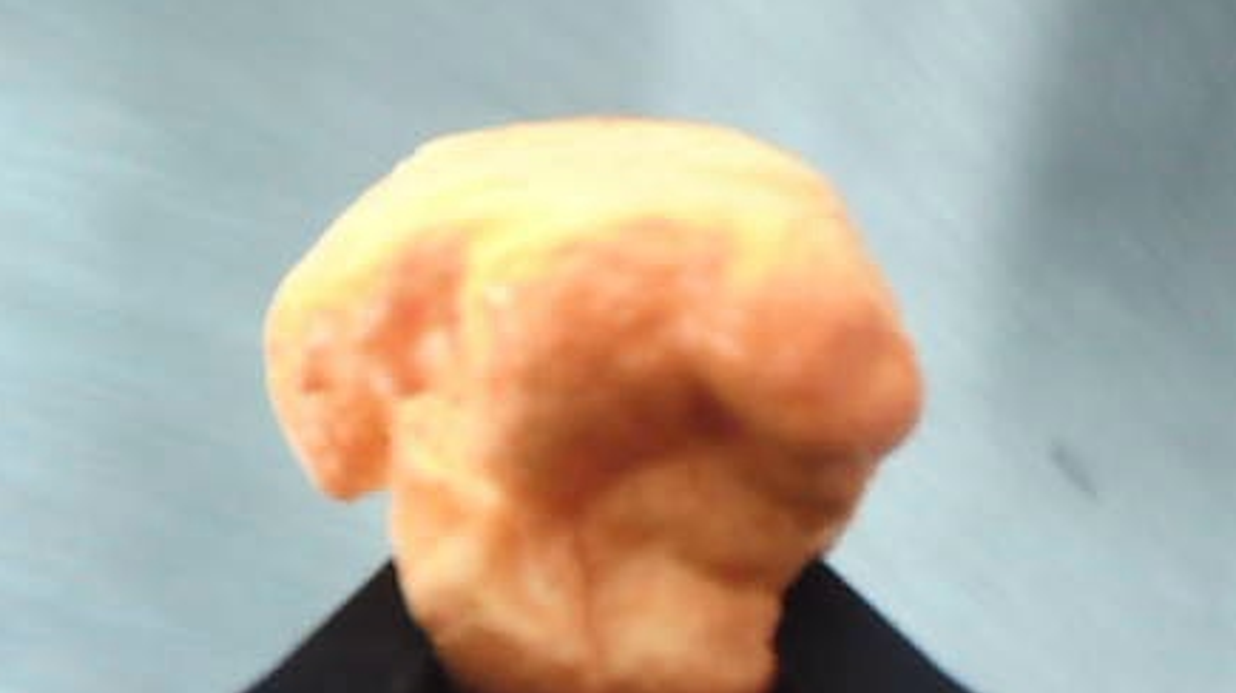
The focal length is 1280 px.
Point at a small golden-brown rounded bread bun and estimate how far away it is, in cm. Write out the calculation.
Position in the image: (603, 433)
Opposite edges: (403, 589), (871, 261)
Apparent size = √((871 − 403)² + (589 − 261)²) = 571 px
True size ≈ 3.8 cm
Depth = focal length × true size / apparent size = 1280 × 3.8 / 571 = 8.5 cm
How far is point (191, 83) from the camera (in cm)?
32.1
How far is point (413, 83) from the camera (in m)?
0.297
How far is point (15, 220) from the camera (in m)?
0.343
